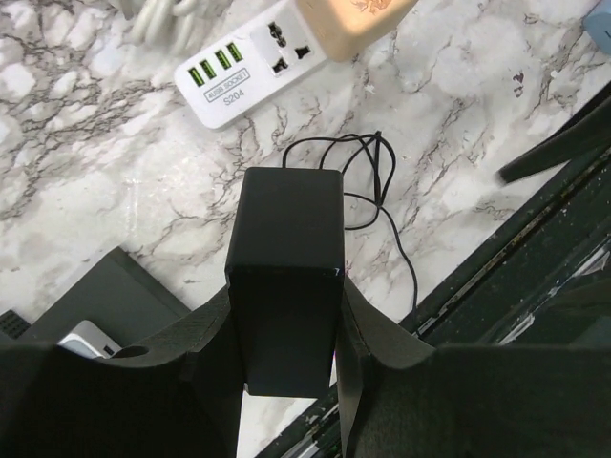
the point at (113, 38) depth from viewpoint: 27 cm
foreground pick, the point at (44, 76) vs the point at (450, 156): the point at (44, 76)
distance camera to the point at (201, 364): 8 cm
depth reading for the point at (536, 235): 36 cm
depth to the point at (477, 245): 35 cm
point-to-point distance the point at (44, 76)–the point at (536, 235): 44 cm
the point at (437, 43) camera range: 30 cm
real distance the point at (201, 364) to the point at (477, 245): 33 cm
